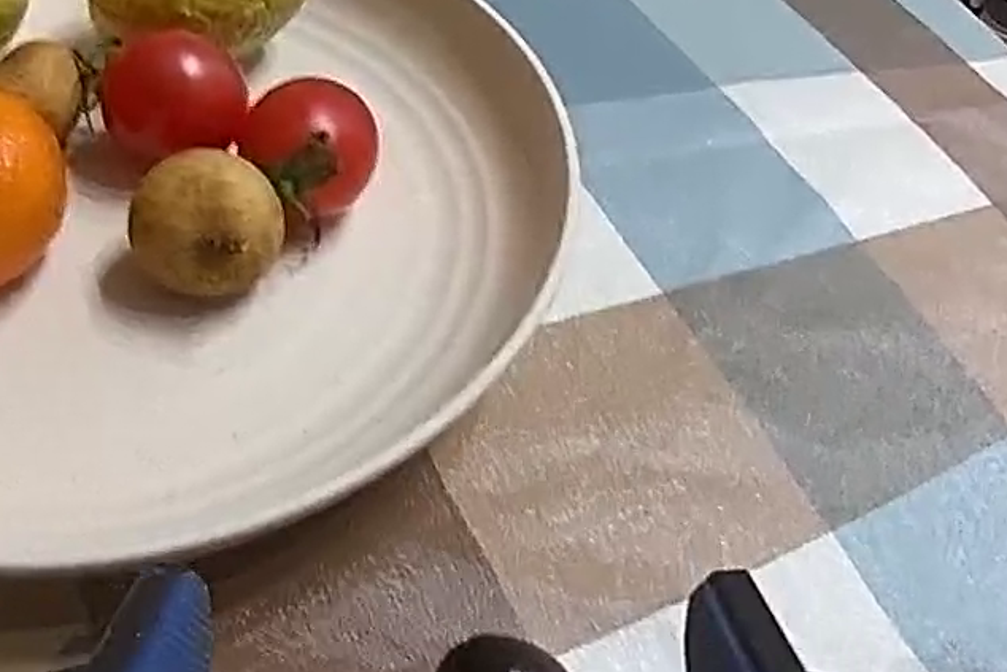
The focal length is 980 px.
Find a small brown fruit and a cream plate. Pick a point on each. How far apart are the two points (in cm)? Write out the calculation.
Small brown fruit: at (200, 218), depth ≈ 19.0 cm
Cream plate: at (77, 418), depth ≈ 18.5 cm
Difference across the image ≈ 4.7 cm
Depth difference = 19.0 - 18.5 = 0.5 cm
Straight-line distance = √(difference across the image² + depth difference²) = √(4.7² + 0.5²) = 4.7 cm
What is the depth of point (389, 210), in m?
0.233
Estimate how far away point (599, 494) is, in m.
0.199
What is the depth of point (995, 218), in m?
0.292
